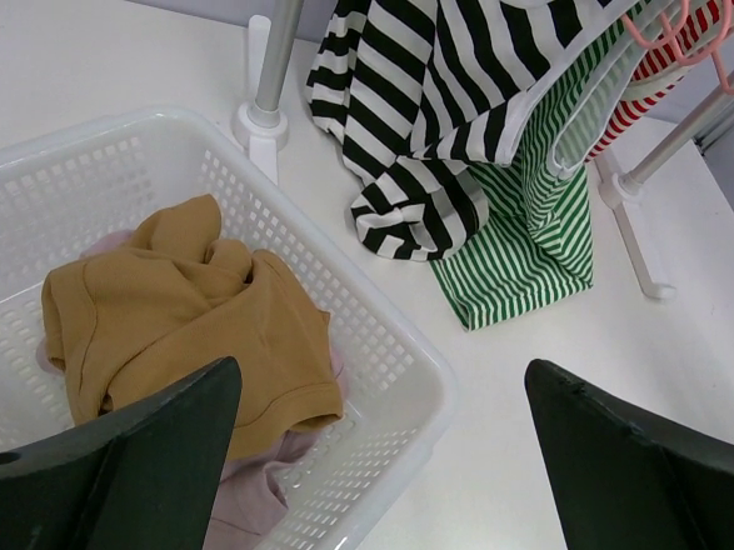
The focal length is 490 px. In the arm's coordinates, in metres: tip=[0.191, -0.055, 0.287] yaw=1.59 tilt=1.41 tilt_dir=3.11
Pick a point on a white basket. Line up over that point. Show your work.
White basket: at (84, 181)
Going straight down, the gripper lands at: (280, 494)
Gap right in the image ≈ -0.185 m
Gap up in the image ≈ 0.214 m
Image right, in the arm's axes = (cos(yaw), sin(yaw)) = (cos(1.59), sin(1.59)) = (-0.019, 1.000)
Image up, in the arm's axes = (-sin(yaw), cos(yaw)) = (-1.000, -0.019)
Move = gap right · image right + gap up · image up = -0.185 · (-0.019, 1.000) + 0.214 · (-1.000, -0.019) = (-0.210, -0.189) m
Target = tip + move = (0.191, -0.055) + (-0.210, -0.189) = (-0.019, -0.244) m
Length of the move = √((-0.210)² + (-0.189)²) = 0.283 m
Already lined up (within 0.02 m)? 0.283 ≥ 0.02, so no
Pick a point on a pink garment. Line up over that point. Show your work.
Pink garment: at (250, 500)
Going straight down, the gripper lands at: (280, 494)
Gap right in the image ≈ -0.021 m
Gap up in the image ≈ -0.007 m
Image right, in the arm's axes = (cos(yaw), sin(yaw)) = (cos(1.59), sin(1.59)) = (-0.019, 1.000)
Image up, in the arm's axes = (-sin(yaw), cos(yaw)) = (-1.000, -0.019)
Move = gap right · image right + gap up · image up = -0.021 · (-0.019, 1.000) + (-0.007) · (-1.000, -0.019) = (0.007, -0.021) m
Target = tip + move = (0.191, -0.055) + (0.007, -0.021) = (0.198, -0.076) m
Length of the move = √(0.007² + (-0.021)²) = 0.022 m
Already lined up (within 0.02 m)? 0.022 ≥ 0.02, so no
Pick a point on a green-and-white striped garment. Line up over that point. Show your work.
Green-and-white striped garment: at (529, 259)
Going straight down, the gripper lands at: (280, 494)
Gap right in the image ≈ 0.240 m
Gap up in the image ≈ 0.262 m
Image right, in the arm's axes = (cos(yaw), sin(yaw)) = (cos(1.59), sin(1.59)) = (-0.019, 1.000)
Image up, in the arm's axes = (-sin(yaw), cos(yaw)) = (-1.000, -0.019)
Move = gap right · image right + gap up · image up = 0.240 · (-0.019, 1.000) + 0.262 · (-1.000, -0.019) = (-0.267, 0.235) m
Target = tip + move = (0.191, -0.055) + (-0.267, 0.235) = (-0.076, 0.180) m
Length of the move = √((-0.267)² + 0.235²) = 0.356 m
Already lined up (within 0.02 m)? 0.356 ≥ 0.02, so no
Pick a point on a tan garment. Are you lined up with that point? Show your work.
Tan garment: at (143, 313)
Going straight down, the gripper lands at: (280, 494)
Gap right in the image ≈ -0.103 m
Gap up in the image ≈ 0.080 m
Image right, in the arm's axes = (cos(yaw), sin(yaw)) = (cos(1.59), sin(1.59)) = (-0.019, 1.000)
Image up, in the arm's axes = (-sin(yaw), cos(yaw)) = (-1.000, -0.019)
Move = gap right · image right + gap up · image up = -0.103 · (-0.019, 1.000) + 0.080 · (-1.000, -0.019) = (-0.078, -0.105) m
Target = tip + move = (0.191, -0.055) + (-0.078, -0.105) = (0.113, -0.160) m
Length of the move = √((-0.078)² + (-0.105)²) = 0.131 m
Lined up (within 0.02 m)? 0.131 ≥ 0.02, so no
